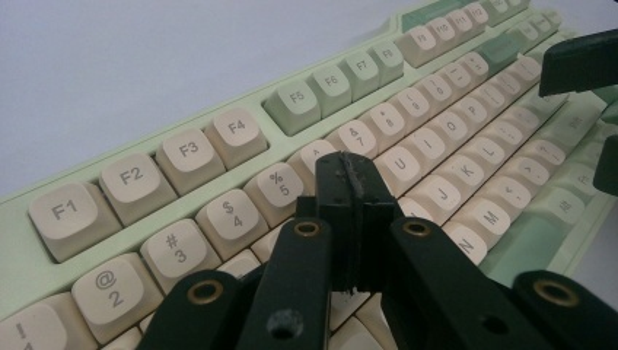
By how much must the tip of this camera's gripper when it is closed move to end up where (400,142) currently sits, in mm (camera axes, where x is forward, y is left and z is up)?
(24, -29, 16)

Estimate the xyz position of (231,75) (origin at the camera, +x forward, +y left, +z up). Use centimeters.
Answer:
(18.1, 4.5, 5.7)

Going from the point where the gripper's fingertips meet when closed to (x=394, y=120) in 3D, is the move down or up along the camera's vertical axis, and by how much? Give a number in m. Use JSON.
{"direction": "up", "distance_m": 0.025}

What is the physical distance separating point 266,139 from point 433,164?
71mm

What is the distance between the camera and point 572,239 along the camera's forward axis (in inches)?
5.28

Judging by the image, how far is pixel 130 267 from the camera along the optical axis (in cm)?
8.6

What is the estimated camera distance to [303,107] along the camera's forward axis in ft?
0.413

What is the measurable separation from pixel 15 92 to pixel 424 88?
194 millimetres

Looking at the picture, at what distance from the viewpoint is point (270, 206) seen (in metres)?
0.104

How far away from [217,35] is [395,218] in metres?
0.173

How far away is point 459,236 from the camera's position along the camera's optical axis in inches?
4.58

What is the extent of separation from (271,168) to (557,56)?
0.443 feet

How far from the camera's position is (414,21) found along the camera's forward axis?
186mm

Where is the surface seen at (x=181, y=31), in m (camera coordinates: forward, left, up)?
(0.192, 0.078, 0.088)

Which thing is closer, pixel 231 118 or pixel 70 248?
pixel 70 248

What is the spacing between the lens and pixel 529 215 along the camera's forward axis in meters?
0.131

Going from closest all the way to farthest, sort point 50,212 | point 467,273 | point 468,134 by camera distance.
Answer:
point 467,273 → point 50,212 → point 468,134

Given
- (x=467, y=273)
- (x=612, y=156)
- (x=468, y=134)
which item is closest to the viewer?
(x=467, y=273)

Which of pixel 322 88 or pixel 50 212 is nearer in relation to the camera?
pixel 50 212

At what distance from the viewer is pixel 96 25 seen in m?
0.182

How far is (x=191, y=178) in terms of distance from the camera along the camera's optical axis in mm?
104

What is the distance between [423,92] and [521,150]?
56mm

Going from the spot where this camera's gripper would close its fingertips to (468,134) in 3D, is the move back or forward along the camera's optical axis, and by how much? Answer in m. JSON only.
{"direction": "forward", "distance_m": 0.036}

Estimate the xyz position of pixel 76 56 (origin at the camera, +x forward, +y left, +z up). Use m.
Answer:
(0.168, 0.124, 0.064)

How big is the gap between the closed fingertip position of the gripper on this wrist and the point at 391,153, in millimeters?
30

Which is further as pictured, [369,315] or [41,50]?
[41,50]

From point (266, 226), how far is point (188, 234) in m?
0.024
